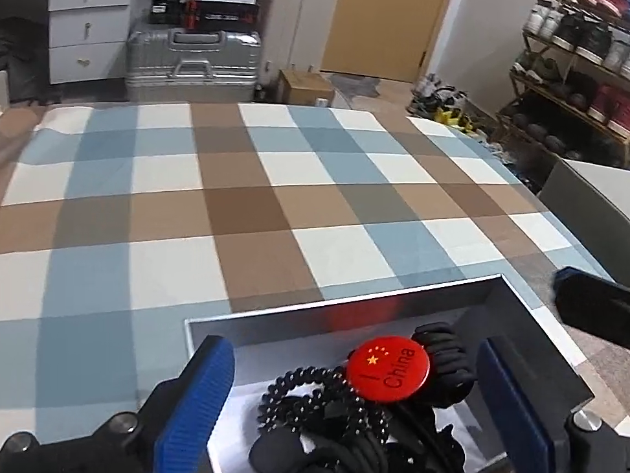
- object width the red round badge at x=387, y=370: 42 mm.
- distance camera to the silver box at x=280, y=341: 183 mm.
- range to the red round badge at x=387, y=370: 192 mm.
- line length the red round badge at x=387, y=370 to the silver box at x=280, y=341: 55 mm.
